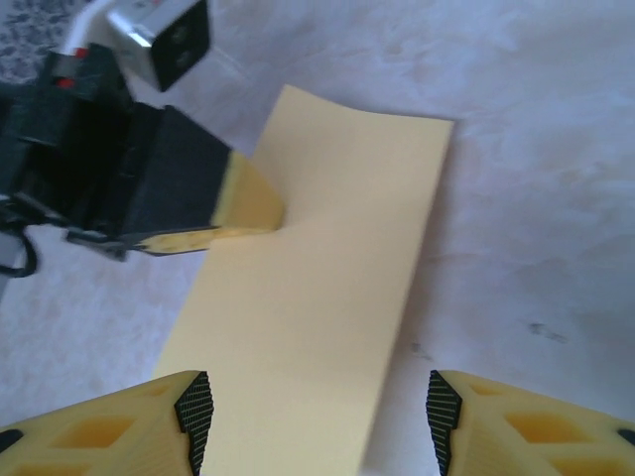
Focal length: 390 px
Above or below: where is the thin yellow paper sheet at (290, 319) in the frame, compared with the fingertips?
Above
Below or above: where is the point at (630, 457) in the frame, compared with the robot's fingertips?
Below
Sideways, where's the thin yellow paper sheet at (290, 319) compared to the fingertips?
Left: 1.3 cm
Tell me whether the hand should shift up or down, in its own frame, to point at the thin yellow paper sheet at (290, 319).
Down
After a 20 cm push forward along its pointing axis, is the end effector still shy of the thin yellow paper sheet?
Nope
